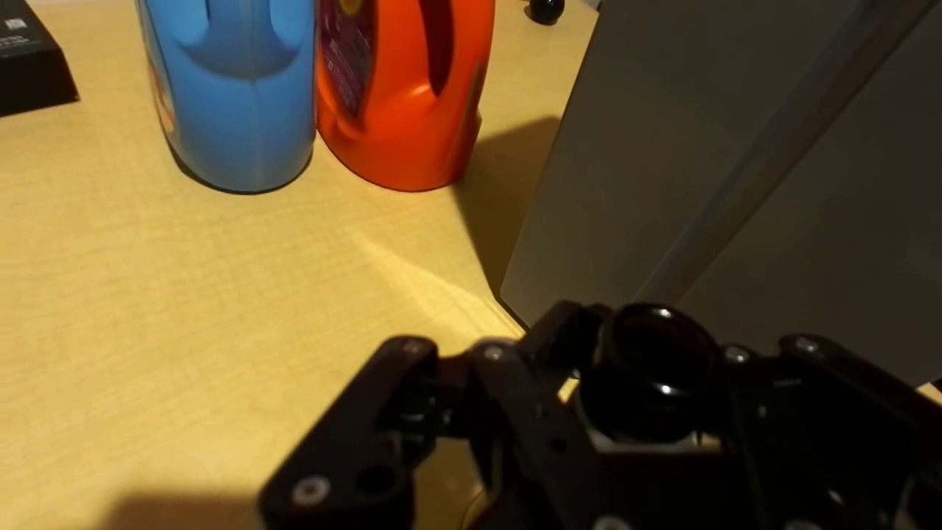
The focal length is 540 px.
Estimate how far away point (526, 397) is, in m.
0.10
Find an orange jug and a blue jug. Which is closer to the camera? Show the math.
Orange jug: at (403, 50), depth ≈ 39.7 cm
Blue jug: at (230, 46), depth ≈ 31.9 cm
Compare the depths: 31.9 < 39.7
Closer to the camera: blue jug
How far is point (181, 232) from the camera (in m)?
0.38
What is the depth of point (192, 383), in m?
0.32
